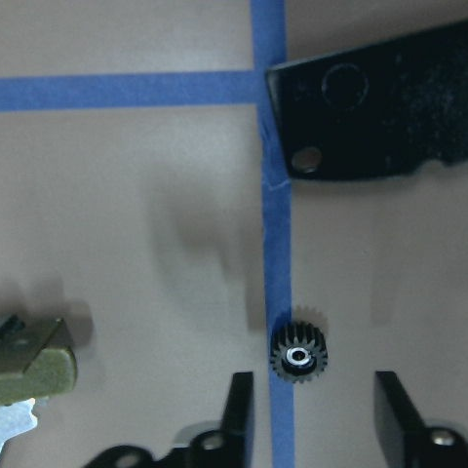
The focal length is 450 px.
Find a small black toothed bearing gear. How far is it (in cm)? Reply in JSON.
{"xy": [298, 358], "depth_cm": 17.1}
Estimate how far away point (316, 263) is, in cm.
16.4
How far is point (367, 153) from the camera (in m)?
0.139
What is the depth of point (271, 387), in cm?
18.6
